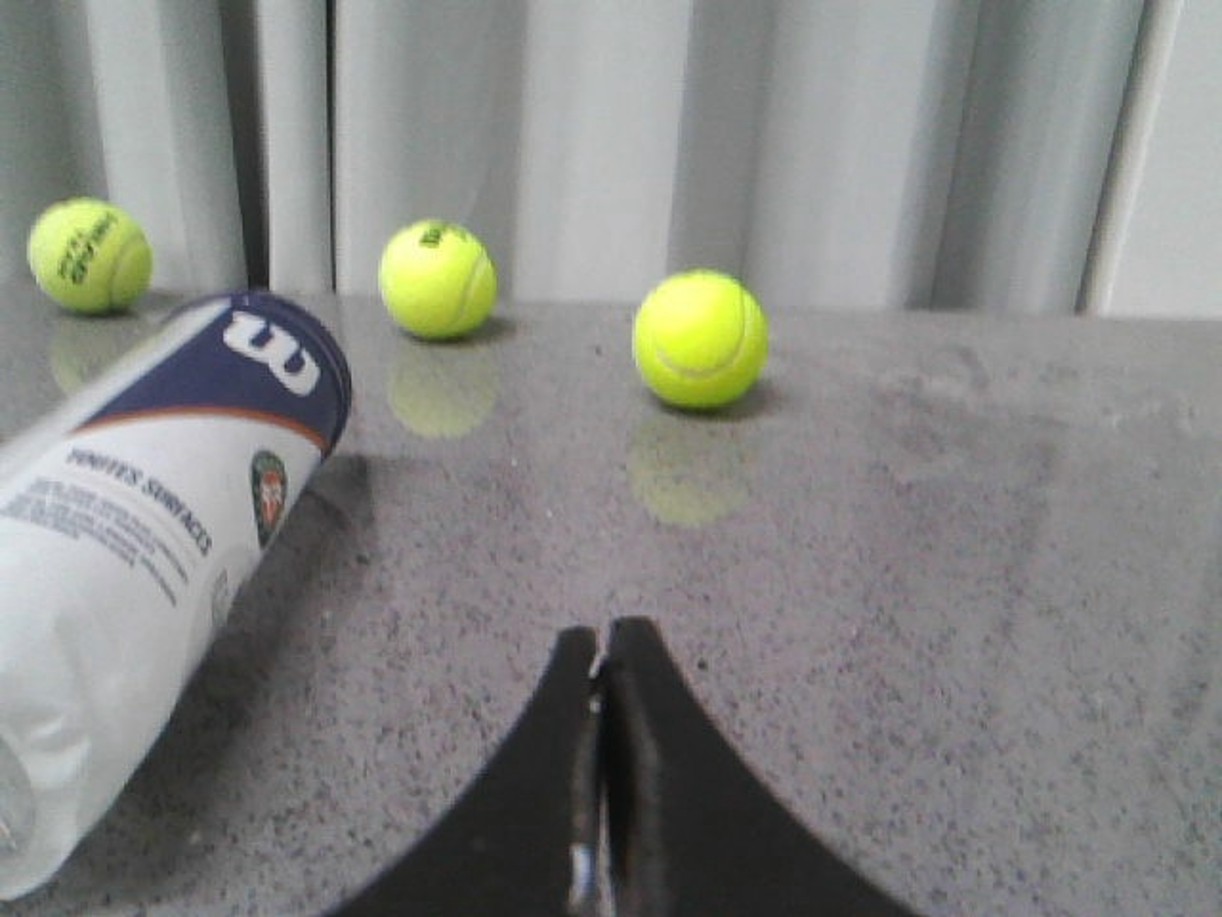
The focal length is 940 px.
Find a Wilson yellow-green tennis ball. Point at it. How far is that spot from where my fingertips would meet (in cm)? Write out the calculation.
Where the fingertips would meet: at (629, 694), depth ≈ 11.7 cm
Wilson yellow-green tennis ball: at (701, 325), depth ≈ 44.0 cm
Ahead = object depth − fingertip depth = 44.0 − 11.7 = 32.3 cm
Right of the fingertips ≈ 4.2 cm
Down from the fingertips ≈ -8.4 cm
Straight-line distance = √(ahead² + right² + down²) = √(32.3² + 4.2² + (-8.4)²) = 33.6 cm
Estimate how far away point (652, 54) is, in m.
0.596
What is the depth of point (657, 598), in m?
0.308
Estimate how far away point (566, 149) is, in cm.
63.1
